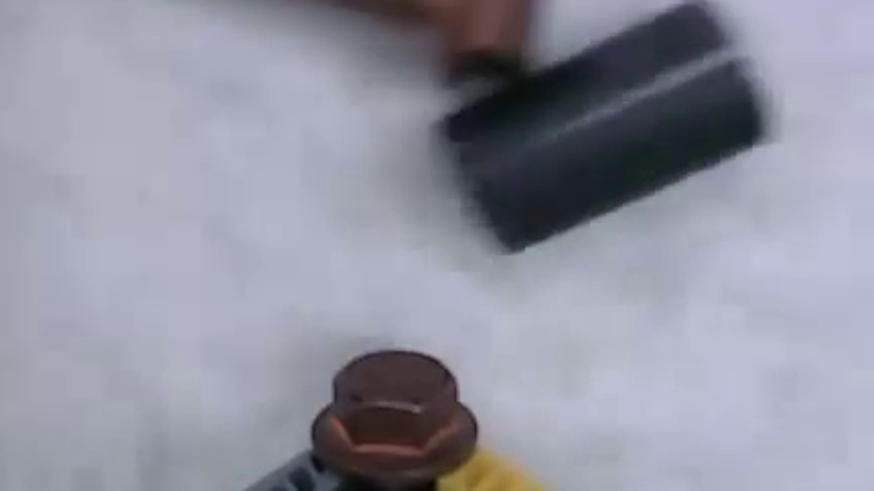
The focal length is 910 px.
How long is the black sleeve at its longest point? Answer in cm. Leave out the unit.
3.8

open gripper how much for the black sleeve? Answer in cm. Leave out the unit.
2.0

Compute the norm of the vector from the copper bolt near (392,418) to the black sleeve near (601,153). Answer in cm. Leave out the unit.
4.4

